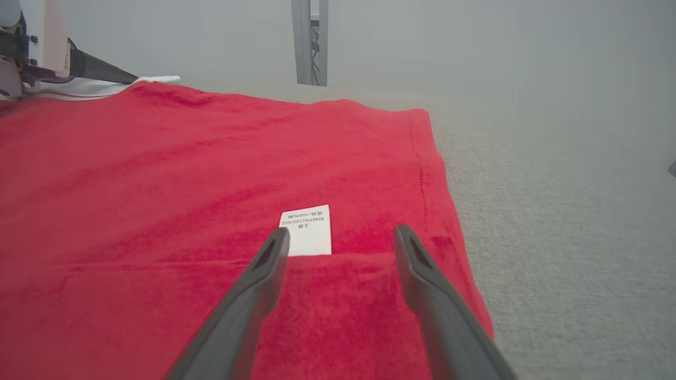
Query: i need the depth for the surface at [63, 255]
I need it in centimeters. Return JSON.
Result: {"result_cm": 12}
Query: What is the distance between the camera and the surface at [381, 45] (centimeters)? Return JSON.
Result: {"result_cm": 53}
Query: Could you tell me how far apart the surface at [545, 16] and the surface at [577, 202] really are (centimeters)? Return JSON.
Result: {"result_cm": 52}
Query: Is the surface at [259, 130] at a shallower depth than the surface at [545, 16]? Return JSON.
Result: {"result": true}
Query: Depth reading at the surface at [577, 202] (centimeters)? Return JSON.
Result: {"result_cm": 17}
Query: Looking at this photo, what's the depth of the surface at [112, 154] (centimeters)? Return JSON.
Result: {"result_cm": 18}
Query: does the surface at [518, 330] exceed 24 cm in distance from the camera
Return JSON.
Result: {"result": false}
Query: Distance, the surface at [63, 255] to the surface at [259, 130] (centimeters)? Return JSON.
Result: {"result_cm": 14}
